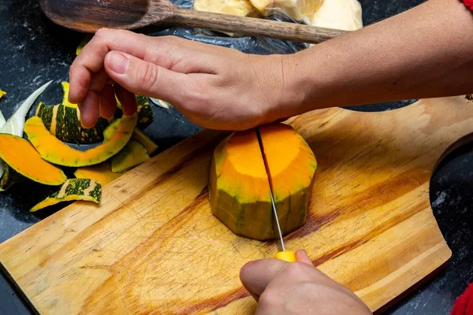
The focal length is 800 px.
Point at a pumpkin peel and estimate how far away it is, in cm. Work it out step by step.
Position in the image: (72, 154)
Opposite edges: (33, 145), (128, 140)
Size in pixels = sqrt((128 - 33)^2 + (145 - 140)^2) = 95 px
True size ≈ 8.0 cm
Distance = focal length * true size / size in pixels = 800 * 8.0 / 95 = 67.4 cm
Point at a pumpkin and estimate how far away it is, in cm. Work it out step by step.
Position in the image: (254, 180)
Opposite edges: (233, 232), (291, 127)
Size in pixels = sqrt((291 - 233)^2 + (232 - 127)^2) = 120 px
True size ≈ 9.2 cm
Distance = focal length * true size / size in pixels = 800 * 9.2 / 120 = 61.3 cm
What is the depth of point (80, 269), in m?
0.60
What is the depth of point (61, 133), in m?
0.68
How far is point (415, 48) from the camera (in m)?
0.59
